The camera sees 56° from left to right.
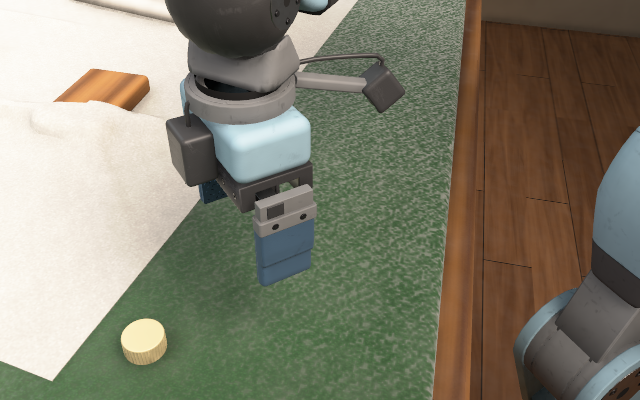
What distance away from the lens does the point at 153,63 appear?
0.823m

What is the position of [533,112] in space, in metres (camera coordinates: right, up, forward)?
(0.814, 0.334, 2.300)

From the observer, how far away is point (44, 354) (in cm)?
45.2

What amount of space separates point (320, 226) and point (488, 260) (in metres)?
1.198

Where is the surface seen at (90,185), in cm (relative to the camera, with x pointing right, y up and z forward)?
(-23.2, 1.5, 61.1)

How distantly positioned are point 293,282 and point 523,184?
1.585 meters

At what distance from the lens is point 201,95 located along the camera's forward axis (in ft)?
1.189

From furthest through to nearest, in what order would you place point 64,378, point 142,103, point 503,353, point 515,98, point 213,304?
point 515,98 → point 503,353 → point 142,103 → point 213,304 → point 64,378

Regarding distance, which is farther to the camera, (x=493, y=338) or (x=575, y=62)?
(x=575, y=62)

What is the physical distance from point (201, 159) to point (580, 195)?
5.819 ft

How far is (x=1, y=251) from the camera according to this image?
21.09 inches

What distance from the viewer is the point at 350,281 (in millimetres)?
520

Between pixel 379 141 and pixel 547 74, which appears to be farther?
pixel 547 74

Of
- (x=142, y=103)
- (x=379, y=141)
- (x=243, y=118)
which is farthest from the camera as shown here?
(x=142, y=103)

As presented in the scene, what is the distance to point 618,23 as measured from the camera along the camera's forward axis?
2.851m

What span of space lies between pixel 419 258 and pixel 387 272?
3.6 centimetres

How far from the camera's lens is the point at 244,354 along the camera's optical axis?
459 mm

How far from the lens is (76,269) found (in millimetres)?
521

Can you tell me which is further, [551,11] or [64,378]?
[551,11]

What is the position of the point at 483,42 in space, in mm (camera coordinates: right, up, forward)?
(753, 726, 2779)

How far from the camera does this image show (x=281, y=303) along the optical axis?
499mm

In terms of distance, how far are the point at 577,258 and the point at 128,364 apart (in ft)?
4.946

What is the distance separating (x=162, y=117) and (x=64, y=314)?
271mm
